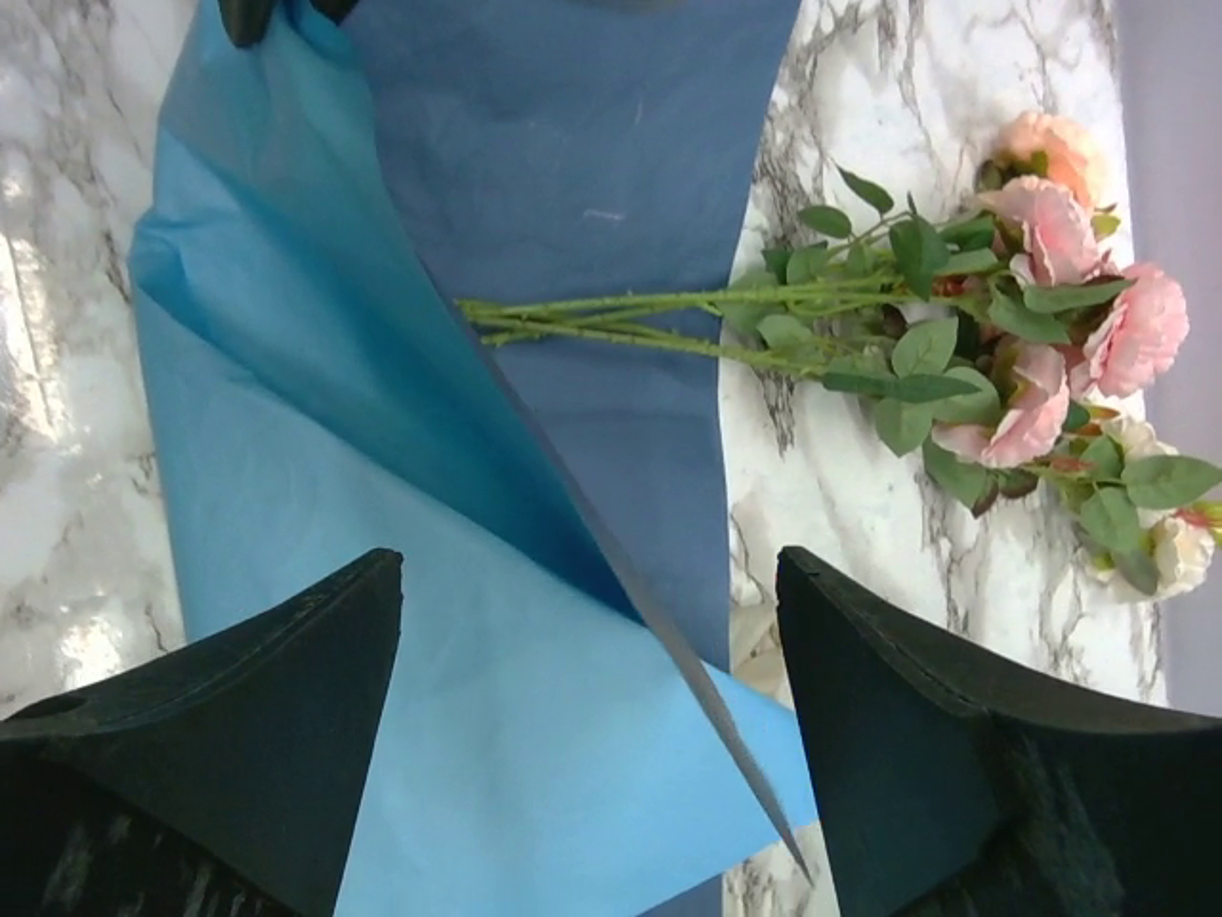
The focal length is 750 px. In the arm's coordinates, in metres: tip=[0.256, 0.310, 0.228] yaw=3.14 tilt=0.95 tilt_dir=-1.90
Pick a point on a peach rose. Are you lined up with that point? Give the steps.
Peach rose: pixel (1028, 430)
Where the gripper would land if it went straight down: (430, 516)
Offset right in the picture ≈ 0.309 m
Offset up in the picture ≈ 0.036 m
Picture right, in the arm's axes = (cos(yaw), sin(yaw)) = (cos(3.14), sin(3.14)) = (-1.000, 0.002)
Picture up, in the arm's axes = (-sin(yaw), cos(yaw)) = (-0.002, -1.000)
Move = offset right · picture right + offset up · picture up = 0.309 · (-1.000, 0.002) + 0.036 · (-0.002, -1.000) = (-0.309, -0.035) m
New position = tip + move = (0.256, 0.310) + (-0.309, -0.035) = (-0.053, 0.275) m
Distance to move = √((-0.309)² + (-0.035)²) = 0.311 m
Lined up (within 0.02 m)? 0.311 ≥ 0.02, so no
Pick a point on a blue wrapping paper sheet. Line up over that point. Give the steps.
Blue wrapping paper sheet: pixel (554, 774)
Where the gripper would land if it went straight down: (430, 516)
Offset right in the picture ≈ 0.044 m
Offset up in the picture ≈ -0.104 m
Picture right, in the arm's axes = (cos(yaw), sin(yaw)) = (cos(3.14), sin(3.14)) = (-1.000, 0.002)
Picture up, in the arm's axes = (-sin(yaw), cos(yaw)) = (-0.002, -1.000)
Move = offset right · picture right + offset up · picture up = 0.044 · (-1.000, 0.002) + (-0.104) · (-0.002, -1.000) = (-0.044, 0.104) m
New position = tip + move = (0.256, 0.310) + (-0.044, 0.104) = (0.212, 0.414) m
Distance to move = √((-0.044)² + 0.104²) = 0.113 m
Lined up to begin with (within 0.02 m)? 0.113 ≥ 0.02, so no
